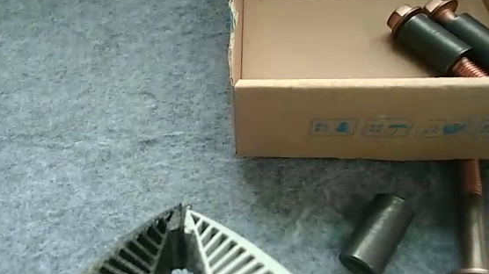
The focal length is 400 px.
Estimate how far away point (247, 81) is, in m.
0.155
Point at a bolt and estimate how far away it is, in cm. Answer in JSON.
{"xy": [471, 240], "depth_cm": 16.5}
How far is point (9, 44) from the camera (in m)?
0.271
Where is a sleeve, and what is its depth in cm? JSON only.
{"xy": [376, 236], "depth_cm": 16.3}
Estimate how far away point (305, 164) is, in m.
0.200
